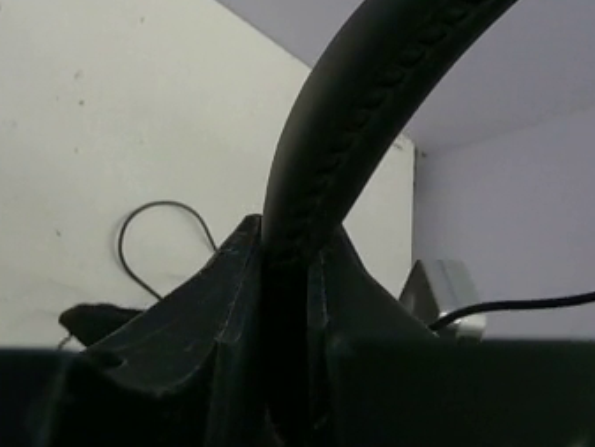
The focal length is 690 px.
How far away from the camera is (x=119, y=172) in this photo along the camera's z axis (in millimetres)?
649

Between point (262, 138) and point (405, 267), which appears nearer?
point (262, 138)

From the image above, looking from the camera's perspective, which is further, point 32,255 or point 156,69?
point 156,69

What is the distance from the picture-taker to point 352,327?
88 mm

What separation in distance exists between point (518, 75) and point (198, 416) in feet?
2.93

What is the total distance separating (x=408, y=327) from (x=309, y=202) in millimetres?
29

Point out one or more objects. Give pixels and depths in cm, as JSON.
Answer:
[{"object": "headband", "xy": [384, 59], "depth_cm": 9.6}]

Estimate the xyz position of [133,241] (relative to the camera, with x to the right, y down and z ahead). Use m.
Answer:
(-0.151, 0.015, 0.647)

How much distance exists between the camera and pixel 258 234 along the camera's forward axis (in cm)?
13.3

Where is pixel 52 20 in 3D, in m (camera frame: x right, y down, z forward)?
(-0.226, -0.187, 0.624)

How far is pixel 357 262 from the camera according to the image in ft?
0.38

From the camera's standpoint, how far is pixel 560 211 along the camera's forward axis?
91.5cm

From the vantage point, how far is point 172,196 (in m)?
0.69

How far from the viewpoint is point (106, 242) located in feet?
2.05

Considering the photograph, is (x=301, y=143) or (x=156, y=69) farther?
(x=156, y=69)

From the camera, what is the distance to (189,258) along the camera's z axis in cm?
69.4

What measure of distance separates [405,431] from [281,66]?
849mm

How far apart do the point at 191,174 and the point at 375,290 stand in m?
0.63
